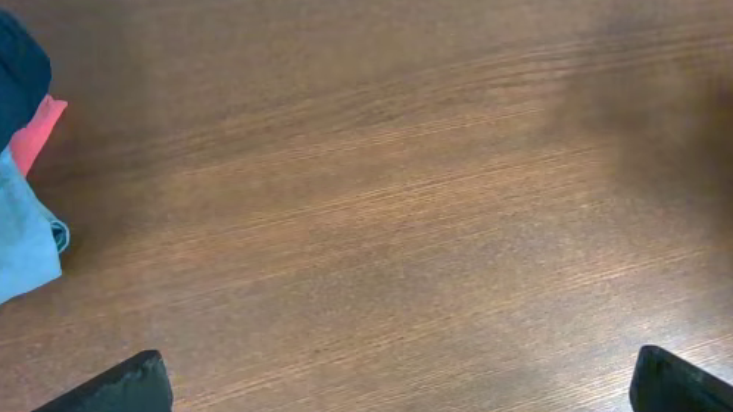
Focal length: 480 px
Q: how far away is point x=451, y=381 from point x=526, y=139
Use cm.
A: 19.9 cm
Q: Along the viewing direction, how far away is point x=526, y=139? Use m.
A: 0.382 m
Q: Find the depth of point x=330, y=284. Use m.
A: 0.338 m
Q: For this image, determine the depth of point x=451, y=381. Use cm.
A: 31.6 cm
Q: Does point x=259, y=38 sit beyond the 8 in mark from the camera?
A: yes
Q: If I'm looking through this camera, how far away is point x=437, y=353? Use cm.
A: 32.2 cm
